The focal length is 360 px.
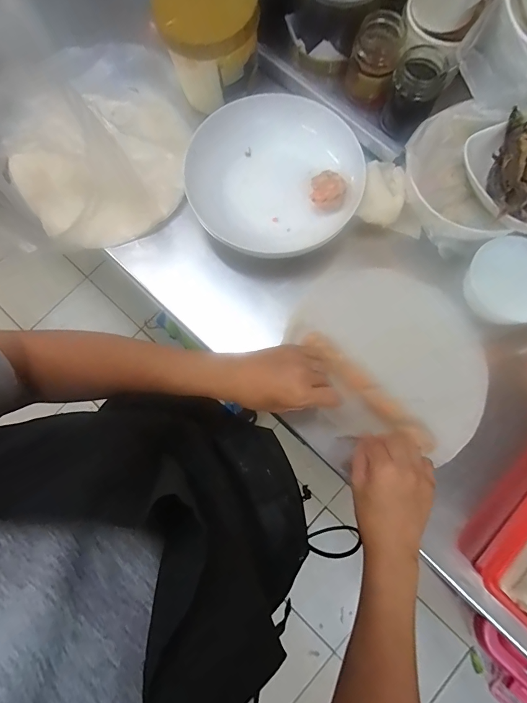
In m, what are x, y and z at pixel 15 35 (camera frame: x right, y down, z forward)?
(-0.667, -0.848, 0.972)

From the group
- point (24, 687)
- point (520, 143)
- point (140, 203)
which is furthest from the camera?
point (140, 203)

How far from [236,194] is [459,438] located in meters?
0.412

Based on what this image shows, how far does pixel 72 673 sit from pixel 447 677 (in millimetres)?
1343

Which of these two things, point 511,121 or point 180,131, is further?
point 180,131

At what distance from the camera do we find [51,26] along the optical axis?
93.5 centimetres

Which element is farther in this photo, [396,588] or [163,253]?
[163,253]

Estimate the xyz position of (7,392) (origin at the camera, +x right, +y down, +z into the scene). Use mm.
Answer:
(-206, 33, 292)

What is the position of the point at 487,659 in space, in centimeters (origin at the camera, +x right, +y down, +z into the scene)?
(40.4, 55.6, 65.3)

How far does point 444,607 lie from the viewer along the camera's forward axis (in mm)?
1031

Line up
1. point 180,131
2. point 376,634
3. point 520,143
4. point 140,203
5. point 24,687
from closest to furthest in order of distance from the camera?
point 24,687 → point 376,634 → point 520,143 → point 140,203 → point 180,131

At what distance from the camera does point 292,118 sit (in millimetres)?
480

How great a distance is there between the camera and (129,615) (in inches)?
7.87

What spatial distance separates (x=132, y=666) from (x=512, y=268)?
50.8cm

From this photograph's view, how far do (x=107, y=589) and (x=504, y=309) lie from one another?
0.476m

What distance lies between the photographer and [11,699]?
0.146 metres

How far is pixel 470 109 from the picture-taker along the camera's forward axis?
0.417 metres

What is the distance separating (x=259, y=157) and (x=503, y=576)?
0.559 meters

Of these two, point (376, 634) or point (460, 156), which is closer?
point (376, 634)

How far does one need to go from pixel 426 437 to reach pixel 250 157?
425mm

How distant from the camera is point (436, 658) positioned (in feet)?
3.589

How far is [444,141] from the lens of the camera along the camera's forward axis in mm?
430

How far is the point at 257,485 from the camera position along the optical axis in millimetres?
447
